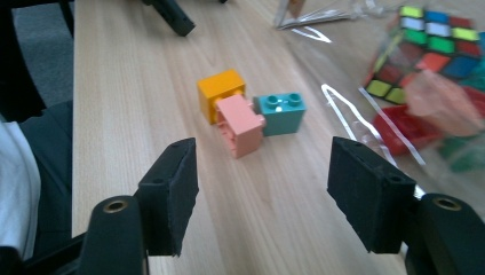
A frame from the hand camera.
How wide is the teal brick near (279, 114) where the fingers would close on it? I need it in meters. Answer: 0.031 meters
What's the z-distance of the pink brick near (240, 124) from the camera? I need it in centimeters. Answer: 16.2 centimeters
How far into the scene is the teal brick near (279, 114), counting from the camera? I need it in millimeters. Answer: 176 millimeters
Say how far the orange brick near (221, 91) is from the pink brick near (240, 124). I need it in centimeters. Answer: 3.2 centimeters
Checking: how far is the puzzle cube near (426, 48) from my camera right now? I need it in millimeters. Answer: 174 millimeters
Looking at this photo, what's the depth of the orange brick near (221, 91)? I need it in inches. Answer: 7.0 inches
